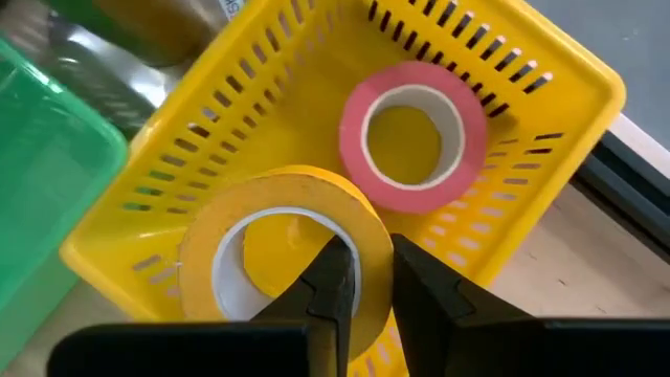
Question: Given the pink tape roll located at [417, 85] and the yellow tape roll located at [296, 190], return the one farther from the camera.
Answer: It's the pink tape roll.

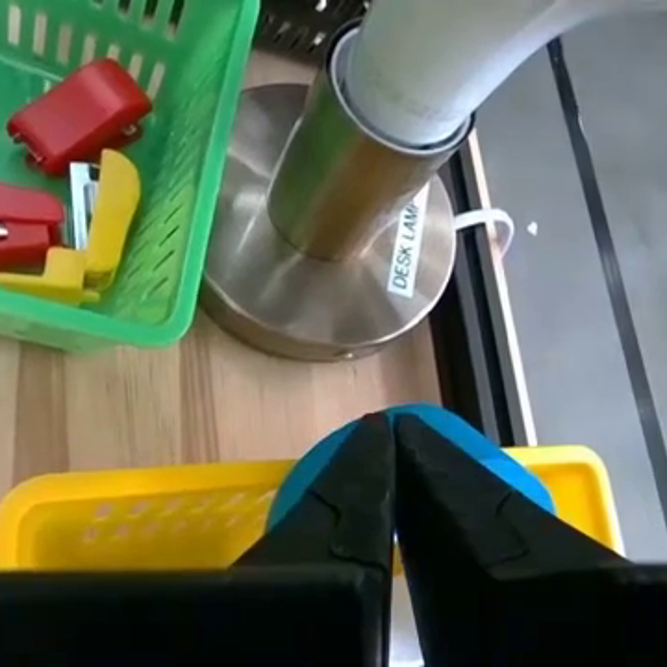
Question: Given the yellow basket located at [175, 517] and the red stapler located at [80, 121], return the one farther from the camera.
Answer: It's the red stapler.

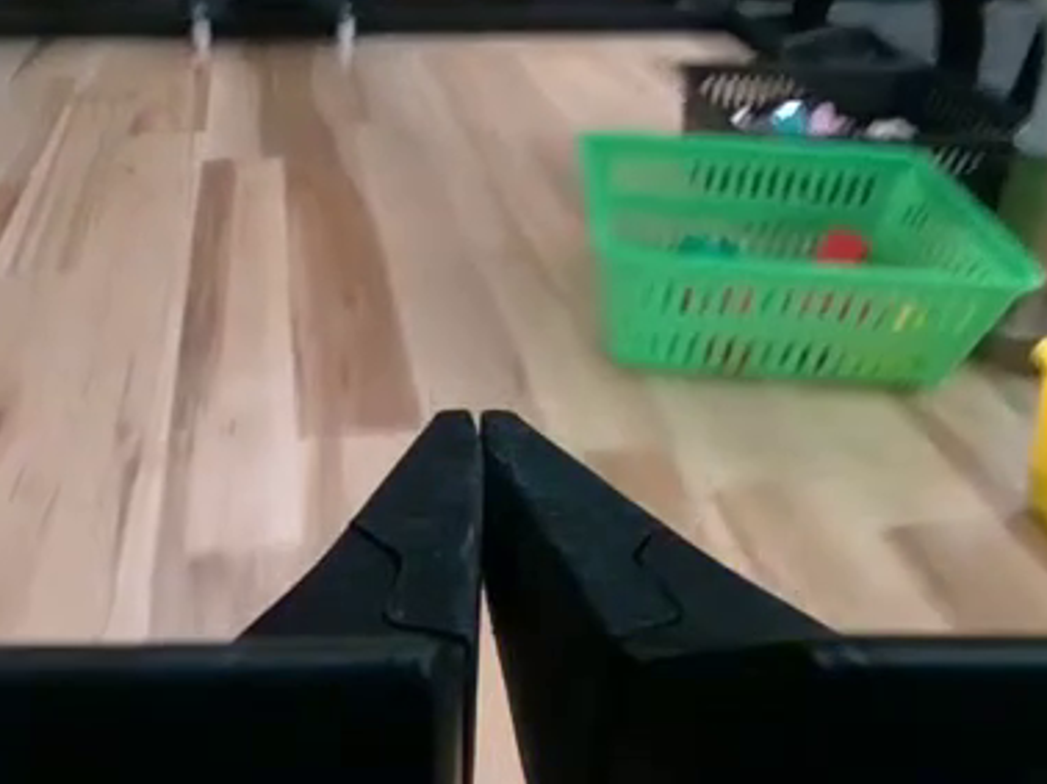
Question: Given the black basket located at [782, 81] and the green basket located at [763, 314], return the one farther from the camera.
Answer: It's the black basket.

